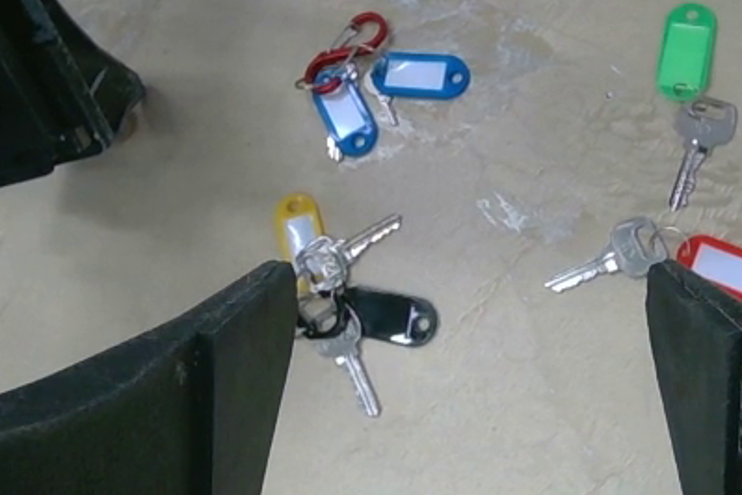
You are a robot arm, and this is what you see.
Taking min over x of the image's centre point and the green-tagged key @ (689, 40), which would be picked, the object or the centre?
the centre
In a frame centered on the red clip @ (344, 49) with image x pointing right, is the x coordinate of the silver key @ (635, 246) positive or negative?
positive
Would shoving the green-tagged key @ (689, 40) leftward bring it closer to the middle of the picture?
yes
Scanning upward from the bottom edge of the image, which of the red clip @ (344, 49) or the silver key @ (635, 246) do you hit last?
the red clip
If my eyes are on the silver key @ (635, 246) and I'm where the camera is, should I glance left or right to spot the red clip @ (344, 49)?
left
